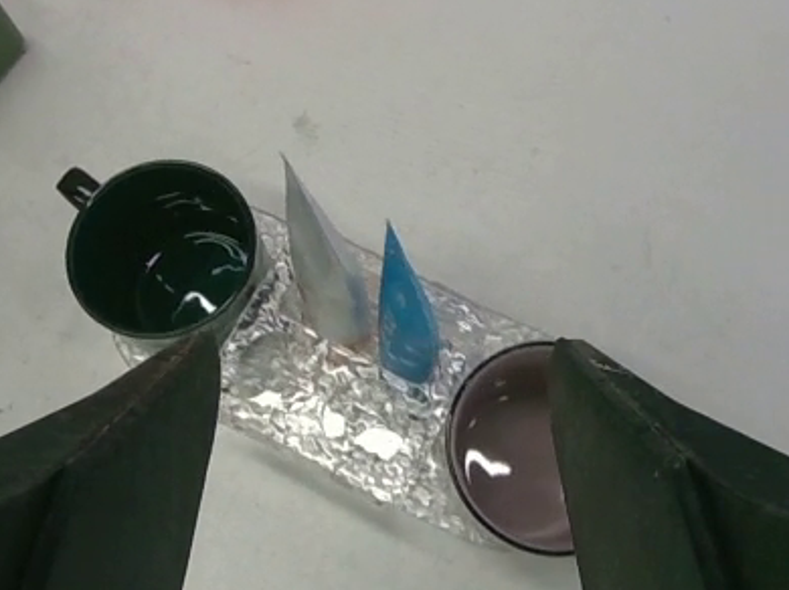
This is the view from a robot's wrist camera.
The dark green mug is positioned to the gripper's left.
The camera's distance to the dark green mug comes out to 44 cm.
